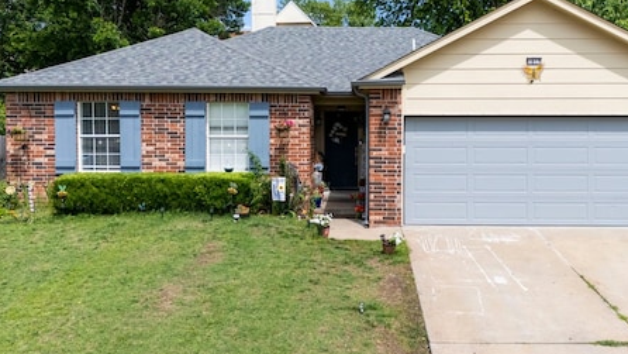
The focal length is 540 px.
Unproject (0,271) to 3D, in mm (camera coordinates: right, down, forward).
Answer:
(-4136, 1241, 7479)

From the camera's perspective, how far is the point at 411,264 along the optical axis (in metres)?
7.58

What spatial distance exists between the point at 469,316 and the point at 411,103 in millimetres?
4996

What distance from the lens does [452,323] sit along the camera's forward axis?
5.54m

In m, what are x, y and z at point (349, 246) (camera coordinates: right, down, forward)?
(0.58, 1.09, 8.55)

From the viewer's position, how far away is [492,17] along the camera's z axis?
30.4 feet

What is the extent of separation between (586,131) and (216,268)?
7.04m

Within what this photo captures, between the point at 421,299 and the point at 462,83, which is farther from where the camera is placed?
the point at 462,83

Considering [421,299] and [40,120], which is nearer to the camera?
[421,299]

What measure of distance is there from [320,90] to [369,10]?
19712 mm

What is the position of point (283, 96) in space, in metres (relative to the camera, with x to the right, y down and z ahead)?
(-0.61, -1.65, 11.00)

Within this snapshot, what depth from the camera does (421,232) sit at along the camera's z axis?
9512mm

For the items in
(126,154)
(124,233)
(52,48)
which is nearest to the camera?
(124,233)

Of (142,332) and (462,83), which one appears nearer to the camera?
(142,332)

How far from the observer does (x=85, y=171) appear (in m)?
11.5

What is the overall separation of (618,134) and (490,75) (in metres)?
2.61

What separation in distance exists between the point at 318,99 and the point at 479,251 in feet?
17.8

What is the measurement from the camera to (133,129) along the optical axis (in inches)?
438

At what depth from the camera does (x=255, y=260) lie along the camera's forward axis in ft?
25.5

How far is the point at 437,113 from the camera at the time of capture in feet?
32.1

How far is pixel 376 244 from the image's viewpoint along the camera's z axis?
28.3 ft

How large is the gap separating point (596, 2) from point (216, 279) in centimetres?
1996

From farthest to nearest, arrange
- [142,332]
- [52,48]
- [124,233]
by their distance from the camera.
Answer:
[52,48] > [124,233] > [142,332]
